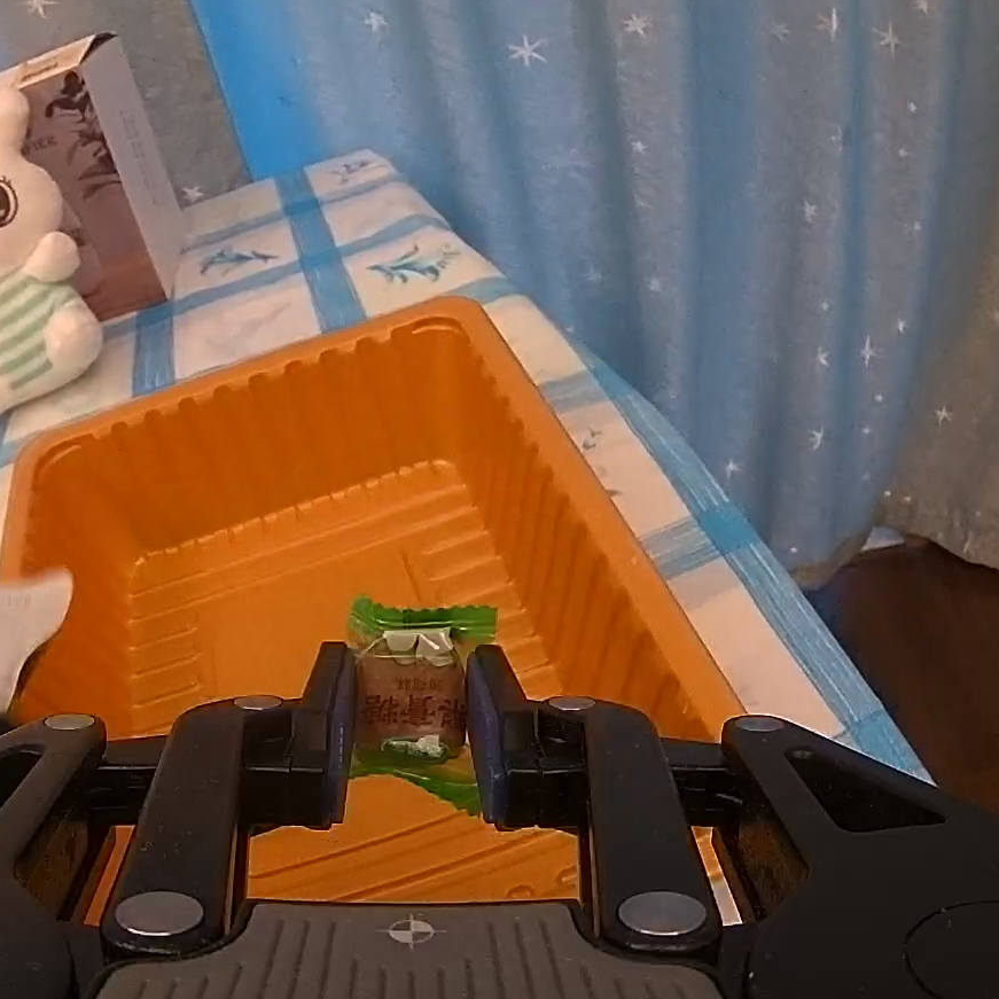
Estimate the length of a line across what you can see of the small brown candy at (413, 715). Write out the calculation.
Actual size ~ 3.0 cm
Opposite edges: (407, 781), (423, 610)
Apparent size = sqrt((423 - 407)**2 + (781 - 610)**2) = 172 px
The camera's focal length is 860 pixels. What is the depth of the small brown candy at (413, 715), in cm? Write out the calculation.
Distance from the camera = focal length * actual size / apparent size = 860 * 3.0 / 172 = 15.0 cm
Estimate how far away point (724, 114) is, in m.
0.711
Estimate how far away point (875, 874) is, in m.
0.057
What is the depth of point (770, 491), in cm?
103.7
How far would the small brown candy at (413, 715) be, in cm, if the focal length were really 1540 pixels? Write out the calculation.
Distance from the camera = focal length * actual size / apparent size = 1540 * 3.0 / 172 = 26.9 cm
